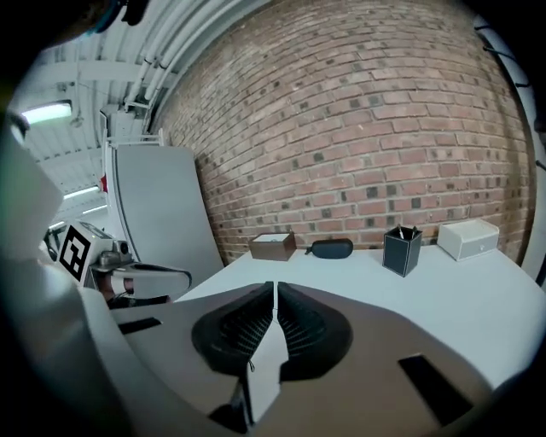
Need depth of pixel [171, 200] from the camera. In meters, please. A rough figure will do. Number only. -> 0.63
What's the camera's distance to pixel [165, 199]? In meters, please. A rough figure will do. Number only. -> 0.60
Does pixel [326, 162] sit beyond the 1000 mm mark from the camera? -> No.
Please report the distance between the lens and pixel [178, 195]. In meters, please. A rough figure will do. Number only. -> 0.67
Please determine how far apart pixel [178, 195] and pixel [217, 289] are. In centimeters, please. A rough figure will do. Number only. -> 60
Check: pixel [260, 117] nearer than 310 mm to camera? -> No.
